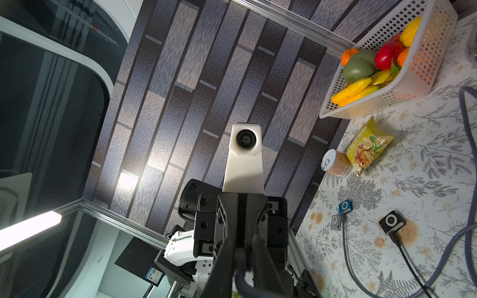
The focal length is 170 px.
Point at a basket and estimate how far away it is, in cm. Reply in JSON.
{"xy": [411, 85], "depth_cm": 37.1}
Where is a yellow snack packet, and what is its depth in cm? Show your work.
Pixel: (368, 144)
Edges: (355, 136), (378, 157)
Size in pixels = sqrt((378 - 355)^2 + (157 - 136)^2) = 31 px
Physical size: about 8.2 cm
Distance = focal length * physical size / size in pixels = 170 * 8.2 / 31 = 45.0 cm
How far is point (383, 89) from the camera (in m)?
0.382
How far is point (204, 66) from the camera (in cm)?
69.4
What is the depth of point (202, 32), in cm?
68.5
